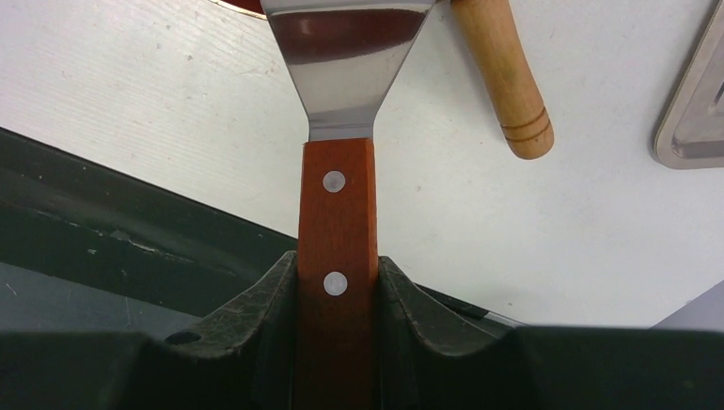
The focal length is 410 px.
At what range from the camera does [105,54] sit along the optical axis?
25.0 cm

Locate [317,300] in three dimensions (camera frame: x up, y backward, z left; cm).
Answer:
(-2.7, -11.5, 1.3)

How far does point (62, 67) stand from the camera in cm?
25.1

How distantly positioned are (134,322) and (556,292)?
43.7cm

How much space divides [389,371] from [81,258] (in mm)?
358

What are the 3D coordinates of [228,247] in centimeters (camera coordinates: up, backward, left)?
(-3.8, -35.3, 11.8)

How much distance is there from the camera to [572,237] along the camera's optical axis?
0.392m

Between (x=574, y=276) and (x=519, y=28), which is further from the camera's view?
(x=574, y=276)

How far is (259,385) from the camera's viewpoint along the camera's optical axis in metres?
0.065

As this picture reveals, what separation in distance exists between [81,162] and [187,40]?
0.420 feet

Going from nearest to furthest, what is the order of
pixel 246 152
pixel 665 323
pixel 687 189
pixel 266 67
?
pixel 266 67 → pixel 246 152 → pixel 687 189 → pixel 665 323

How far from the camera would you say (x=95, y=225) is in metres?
0.324

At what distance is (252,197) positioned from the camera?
32.7 cm

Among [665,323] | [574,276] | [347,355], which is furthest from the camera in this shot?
[665,323]

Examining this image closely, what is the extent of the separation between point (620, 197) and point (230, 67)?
0.342m

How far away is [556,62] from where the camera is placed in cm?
28.8

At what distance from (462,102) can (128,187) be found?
26.1 cm

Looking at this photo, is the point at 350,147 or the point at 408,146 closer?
the point at 350,147

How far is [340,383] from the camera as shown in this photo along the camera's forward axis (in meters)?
0.106

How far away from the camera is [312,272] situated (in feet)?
0.388

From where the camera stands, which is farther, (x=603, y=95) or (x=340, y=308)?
(x=603, y=95)

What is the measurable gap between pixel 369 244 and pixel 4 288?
15.96 inches

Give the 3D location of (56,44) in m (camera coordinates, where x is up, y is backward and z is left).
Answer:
(0.100, -0.244, 0.190)
